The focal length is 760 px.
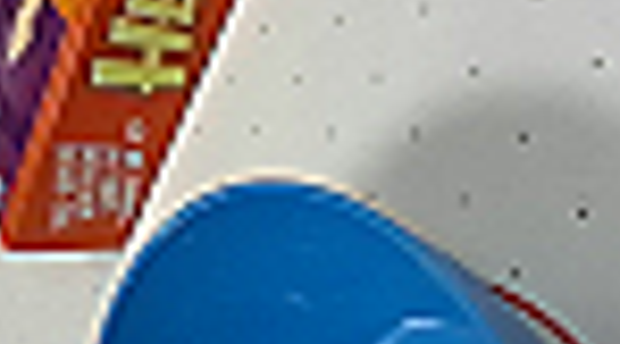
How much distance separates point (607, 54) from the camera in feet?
0.546

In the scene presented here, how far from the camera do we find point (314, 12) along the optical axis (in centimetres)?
24.3

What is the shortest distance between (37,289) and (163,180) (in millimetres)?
131

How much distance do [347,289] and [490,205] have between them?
0.043 metres

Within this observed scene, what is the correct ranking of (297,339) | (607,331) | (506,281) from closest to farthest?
(607,331) < (506,281) < (297,339)

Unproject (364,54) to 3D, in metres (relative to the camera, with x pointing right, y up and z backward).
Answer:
(0.016, 0.034, -0.225)

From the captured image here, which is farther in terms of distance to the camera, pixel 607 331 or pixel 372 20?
pixel 372 20

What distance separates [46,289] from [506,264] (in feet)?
0.893

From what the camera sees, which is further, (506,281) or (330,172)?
(330,172)

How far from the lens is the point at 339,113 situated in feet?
0.762

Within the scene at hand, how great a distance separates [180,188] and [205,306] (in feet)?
0.328

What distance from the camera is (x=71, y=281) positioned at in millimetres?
368

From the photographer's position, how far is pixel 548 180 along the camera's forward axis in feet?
0.577

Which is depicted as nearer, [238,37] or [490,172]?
[490,172]

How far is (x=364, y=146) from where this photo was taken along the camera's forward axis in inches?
8.81

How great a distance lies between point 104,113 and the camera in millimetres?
280

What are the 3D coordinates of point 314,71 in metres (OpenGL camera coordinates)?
(0.002, 0.031, -0.242)

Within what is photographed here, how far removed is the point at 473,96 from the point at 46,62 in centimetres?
15.4

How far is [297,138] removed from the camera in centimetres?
24.6

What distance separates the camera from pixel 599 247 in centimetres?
16.5

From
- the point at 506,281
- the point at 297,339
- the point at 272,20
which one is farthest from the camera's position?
the point at 272,20

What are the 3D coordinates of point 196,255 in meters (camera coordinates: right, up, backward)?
(-0.027, -0.021, -0.191)

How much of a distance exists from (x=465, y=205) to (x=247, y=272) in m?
0.059
